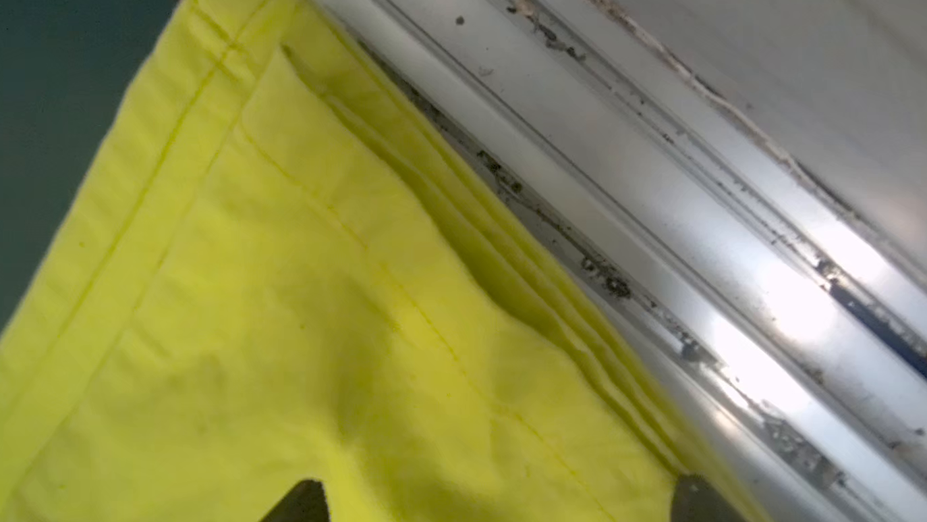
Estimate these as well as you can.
Suppose you tipped the photo onto its side so its top edge faced right. Which of the aluminium rail located at (672,204) or the stacked leg hems located at (250,344) would sit nearer the right edge?
The aluminium rail.
Would the aluminium rail located at (672,204) sit on the left once the photo is rotated through 180 degrees?
Yes.
